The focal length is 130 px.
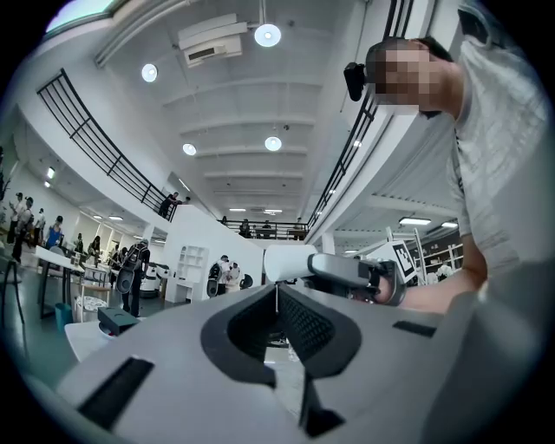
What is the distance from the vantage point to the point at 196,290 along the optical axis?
10.621ft

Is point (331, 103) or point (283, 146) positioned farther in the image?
point (283, 146)

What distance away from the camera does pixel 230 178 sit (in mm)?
6765

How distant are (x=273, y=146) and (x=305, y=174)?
109.65 inches

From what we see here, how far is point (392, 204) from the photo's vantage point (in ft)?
6.939

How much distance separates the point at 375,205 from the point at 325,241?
61.03 inches

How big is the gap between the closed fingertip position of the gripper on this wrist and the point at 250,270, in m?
4.145

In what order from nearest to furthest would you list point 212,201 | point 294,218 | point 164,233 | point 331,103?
point 331,103 < point 164,233 < point 212,201 < point 294,218

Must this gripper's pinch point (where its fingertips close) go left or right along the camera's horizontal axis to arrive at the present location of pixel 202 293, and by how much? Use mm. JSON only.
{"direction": "left", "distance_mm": 2385}

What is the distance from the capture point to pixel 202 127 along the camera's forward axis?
4.084 m

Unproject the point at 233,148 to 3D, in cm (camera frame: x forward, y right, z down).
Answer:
(517.9, -192.6, -316.8)

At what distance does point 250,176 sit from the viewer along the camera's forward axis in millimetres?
6601

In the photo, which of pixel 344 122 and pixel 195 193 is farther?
pixel 195 193

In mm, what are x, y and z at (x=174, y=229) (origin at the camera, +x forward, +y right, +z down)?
(4301, -3977, 345)

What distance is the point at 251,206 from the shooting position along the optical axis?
30.799 feet

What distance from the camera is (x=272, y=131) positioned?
14.833 ft

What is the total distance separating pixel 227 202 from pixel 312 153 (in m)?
6.626

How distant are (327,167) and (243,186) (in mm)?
4692

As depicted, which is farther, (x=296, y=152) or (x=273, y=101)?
(x=296, y=152)

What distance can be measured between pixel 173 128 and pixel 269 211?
23.682 ft

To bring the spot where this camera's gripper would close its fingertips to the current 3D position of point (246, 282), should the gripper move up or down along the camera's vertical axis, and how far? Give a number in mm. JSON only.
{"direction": "down", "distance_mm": 784}

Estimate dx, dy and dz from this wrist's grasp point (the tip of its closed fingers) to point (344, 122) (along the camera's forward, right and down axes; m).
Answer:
(2.733, 1.825, -2.728)

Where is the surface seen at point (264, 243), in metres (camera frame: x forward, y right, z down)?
(5.513, -0.537, 0.975)

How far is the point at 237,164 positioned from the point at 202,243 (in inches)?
161.66

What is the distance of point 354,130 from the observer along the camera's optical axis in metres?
1.950

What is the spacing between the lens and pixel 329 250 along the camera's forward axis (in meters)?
3.151

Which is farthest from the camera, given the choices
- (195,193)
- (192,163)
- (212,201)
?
(212,201)
